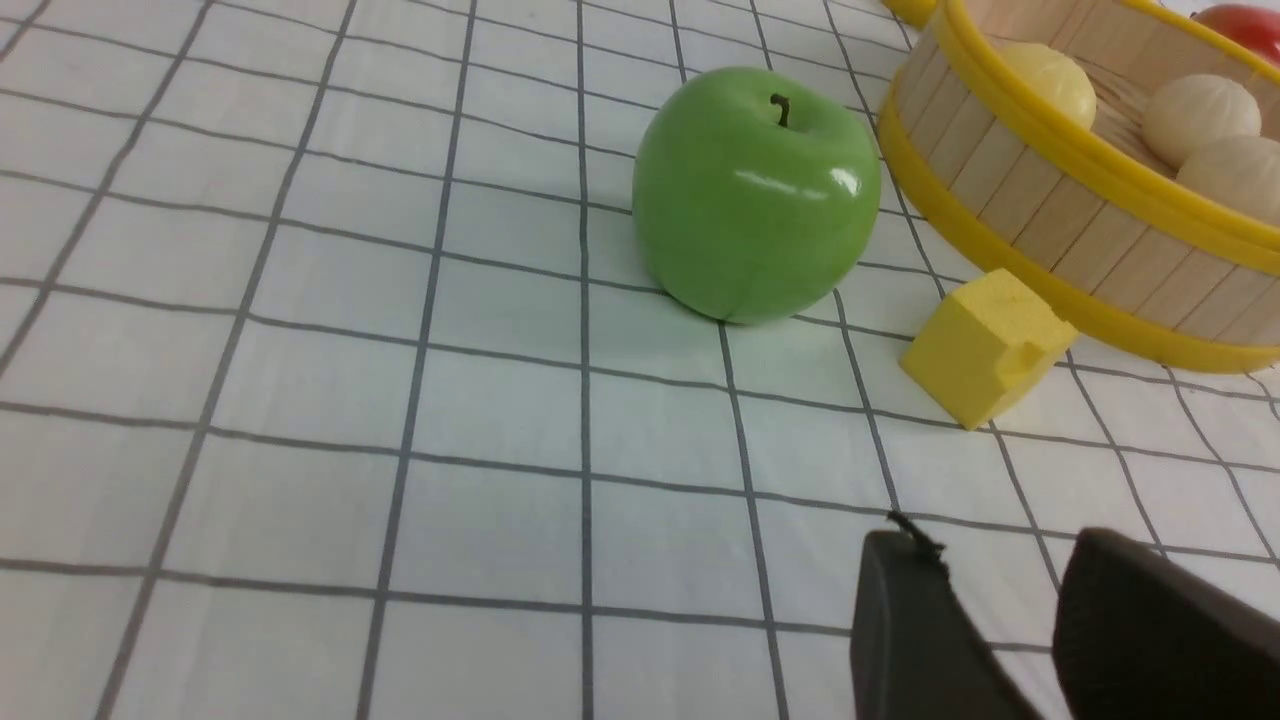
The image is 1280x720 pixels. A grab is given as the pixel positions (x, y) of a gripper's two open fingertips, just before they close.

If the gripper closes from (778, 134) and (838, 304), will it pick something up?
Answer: Yes

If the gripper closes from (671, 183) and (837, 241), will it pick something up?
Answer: No

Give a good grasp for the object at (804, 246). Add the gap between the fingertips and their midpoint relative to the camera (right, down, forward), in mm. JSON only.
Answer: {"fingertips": [[639, 125], [867, 274]], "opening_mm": 90, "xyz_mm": [33, -56, 291]}

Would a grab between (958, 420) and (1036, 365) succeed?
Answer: Yes

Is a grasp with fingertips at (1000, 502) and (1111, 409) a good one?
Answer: No

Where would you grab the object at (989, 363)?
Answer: [[911, 313], [1022, 434]]

